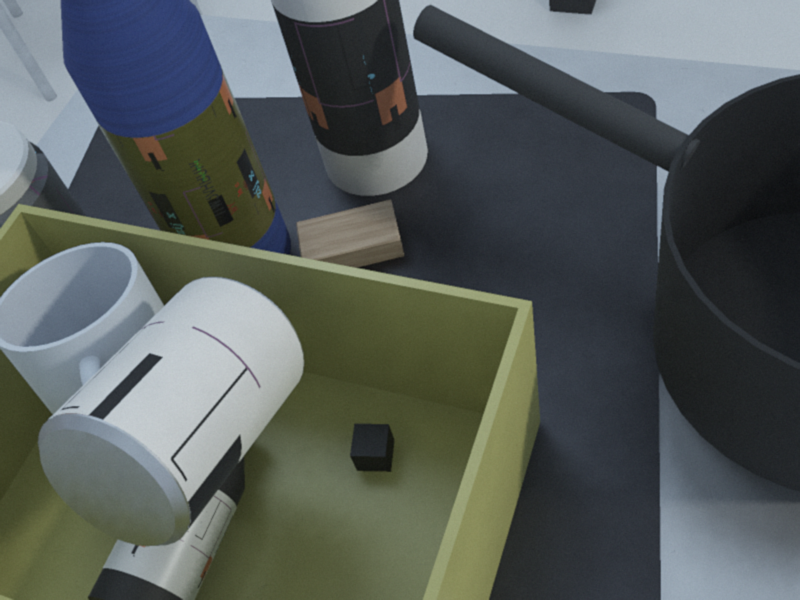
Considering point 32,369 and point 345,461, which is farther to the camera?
point 345,461

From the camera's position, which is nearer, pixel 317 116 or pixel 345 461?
pixel 345 461

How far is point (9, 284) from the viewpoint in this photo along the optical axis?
513 millimetres

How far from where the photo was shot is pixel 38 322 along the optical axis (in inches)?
19.53

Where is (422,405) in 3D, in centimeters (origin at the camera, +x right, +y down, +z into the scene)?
(1.3, 6.2, 53.1)

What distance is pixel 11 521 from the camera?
0.53 meters

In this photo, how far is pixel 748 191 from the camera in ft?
1.79

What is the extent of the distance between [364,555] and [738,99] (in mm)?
315

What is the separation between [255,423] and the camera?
0.41 meters

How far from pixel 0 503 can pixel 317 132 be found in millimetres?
306

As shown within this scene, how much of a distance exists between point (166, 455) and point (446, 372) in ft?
0.60

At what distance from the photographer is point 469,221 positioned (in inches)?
24.05

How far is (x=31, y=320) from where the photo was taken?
492 mm

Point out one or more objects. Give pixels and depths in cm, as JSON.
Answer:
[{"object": "can", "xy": [172, 412], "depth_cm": 36.6}]

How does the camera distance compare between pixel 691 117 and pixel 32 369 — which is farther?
pixel 691 117

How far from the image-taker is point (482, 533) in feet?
1.35

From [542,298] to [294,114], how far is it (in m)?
0.26

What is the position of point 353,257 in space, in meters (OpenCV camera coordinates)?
(-0.031, -0.028, 0.593)
